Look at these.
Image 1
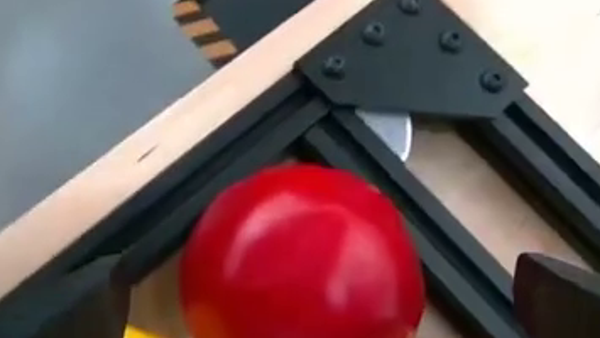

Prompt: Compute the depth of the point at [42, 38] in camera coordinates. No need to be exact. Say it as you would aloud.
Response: One hundred ten centimetres

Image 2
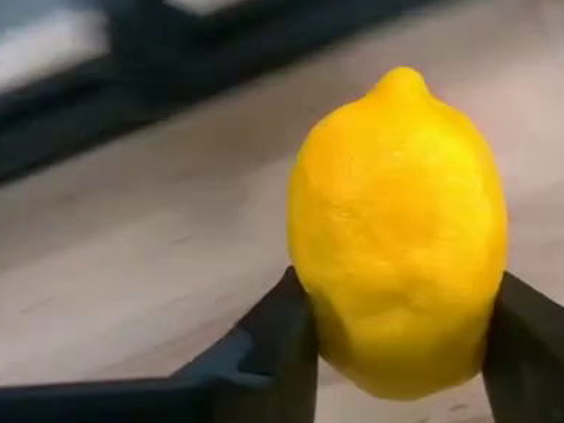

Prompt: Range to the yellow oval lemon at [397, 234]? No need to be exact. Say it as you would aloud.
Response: Eight centimetres

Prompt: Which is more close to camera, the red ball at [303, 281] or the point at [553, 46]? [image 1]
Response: The red ball at [303, 281]

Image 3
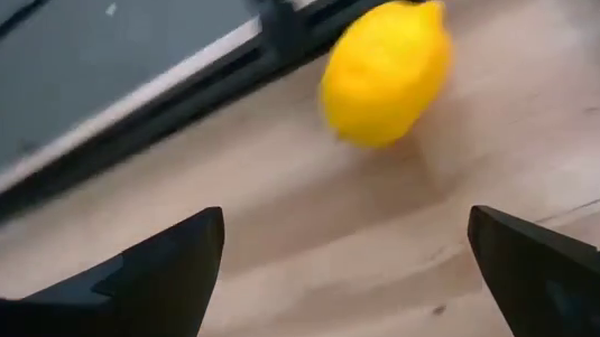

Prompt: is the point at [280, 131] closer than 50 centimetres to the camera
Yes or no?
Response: Yes

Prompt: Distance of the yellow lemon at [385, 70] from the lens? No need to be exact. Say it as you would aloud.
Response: Fourteen centimetres

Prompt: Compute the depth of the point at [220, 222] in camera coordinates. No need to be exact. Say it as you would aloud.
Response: Eleven centimetres

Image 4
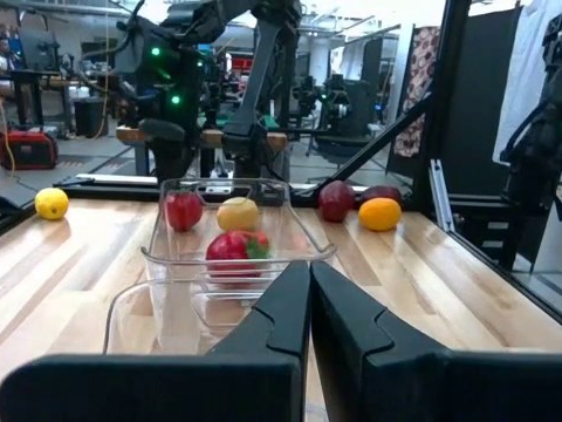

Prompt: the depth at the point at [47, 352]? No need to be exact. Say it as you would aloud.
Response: Thirty-four centimetres

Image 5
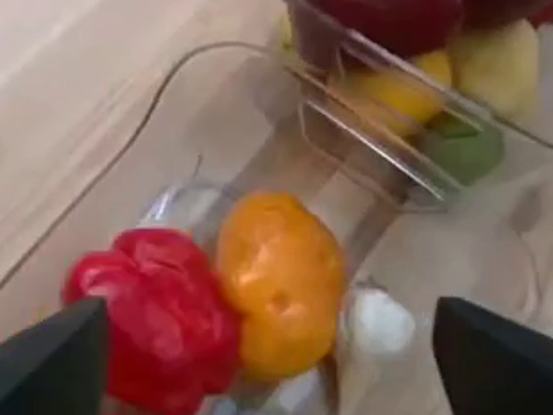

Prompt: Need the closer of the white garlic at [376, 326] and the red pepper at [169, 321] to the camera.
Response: The red pepper

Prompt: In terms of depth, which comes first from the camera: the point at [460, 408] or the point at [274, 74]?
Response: The point at [460, 408]

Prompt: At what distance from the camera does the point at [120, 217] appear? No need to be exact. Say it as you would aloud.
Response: Thirty-one centimetres

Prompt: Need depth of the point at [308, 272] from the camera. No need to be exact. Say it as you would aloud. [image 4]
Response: Nine centimetres

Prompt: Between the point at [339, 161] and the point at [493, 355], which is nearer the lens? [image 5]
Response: The point at [493, 355]

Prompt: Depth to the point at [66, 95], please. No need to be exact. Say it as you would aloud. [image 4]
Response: Four hundred three centimetres

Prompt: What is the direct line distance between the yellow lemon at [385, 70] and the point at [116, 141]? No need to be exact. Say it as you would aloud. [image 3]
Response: Nineteen centimetres

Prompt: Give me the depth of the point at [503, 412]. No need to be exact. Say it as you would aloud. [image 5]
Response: Nine centimetres

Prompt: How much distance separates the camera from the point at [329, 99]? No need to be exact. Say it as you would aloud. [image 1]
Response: Nineteen centimetres

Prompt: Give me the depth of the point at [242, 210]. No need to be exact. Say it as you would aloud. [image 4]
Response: Fifty-six centimetres

